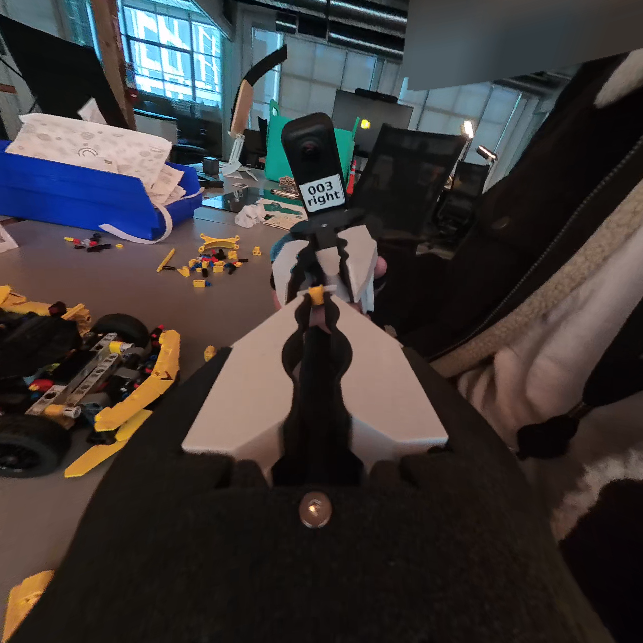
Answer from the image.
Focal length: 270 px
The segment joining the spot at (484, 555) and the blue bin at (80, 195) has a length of 61.4 cm.
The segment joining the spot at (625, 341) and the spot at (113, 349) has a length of 37.6 cm.
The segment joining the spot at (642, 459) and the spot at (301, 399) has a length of 22.9 cm.
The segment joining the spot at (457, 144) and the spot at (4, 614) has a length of 133.5 cm.
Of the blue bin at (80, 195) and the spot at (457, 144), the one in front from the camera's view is the blue bin at (80, 195).
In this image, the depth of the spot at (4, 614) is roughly 12.0 cm.
